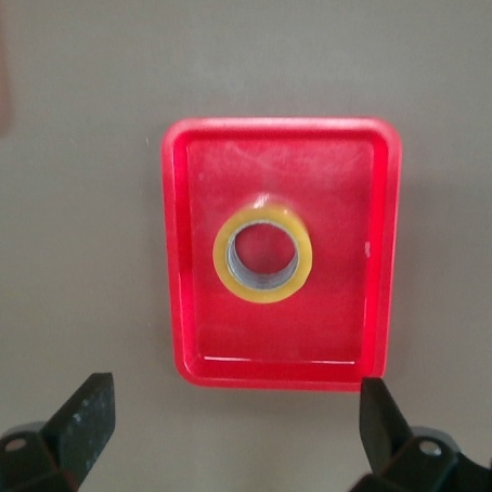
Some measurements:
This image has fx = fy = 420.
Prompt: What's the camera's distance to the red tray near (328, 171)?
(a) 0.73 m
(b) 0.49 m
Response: b

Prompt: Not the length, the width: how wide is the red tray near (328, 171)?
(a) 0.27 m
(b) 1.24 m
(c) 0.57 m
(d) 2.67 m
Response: a

